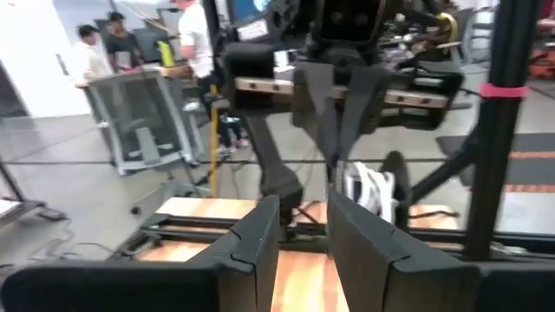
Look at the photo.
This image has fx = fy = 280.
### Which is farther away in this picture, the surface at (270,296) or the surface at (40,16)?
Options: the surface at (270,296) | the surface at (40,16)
the surface at (40,16)

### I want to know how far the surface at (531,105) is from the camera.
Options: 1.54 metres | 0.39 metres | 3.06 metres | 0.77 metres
3.06 metres

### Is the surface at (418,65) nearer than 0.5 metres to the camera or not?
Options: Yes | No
Yes

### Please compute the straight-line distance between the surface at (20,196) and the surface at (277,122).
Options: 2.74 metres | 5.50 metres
2.74 metres

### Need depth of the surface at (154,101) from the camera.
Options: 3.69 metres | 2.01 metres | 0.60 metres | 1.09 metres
2.01 metres

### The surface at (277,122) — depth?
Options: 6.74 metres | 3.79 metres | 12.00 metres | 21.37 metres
3.79 metres

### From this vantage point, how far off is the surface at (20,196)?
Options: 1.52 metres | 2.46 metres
2.46 metres

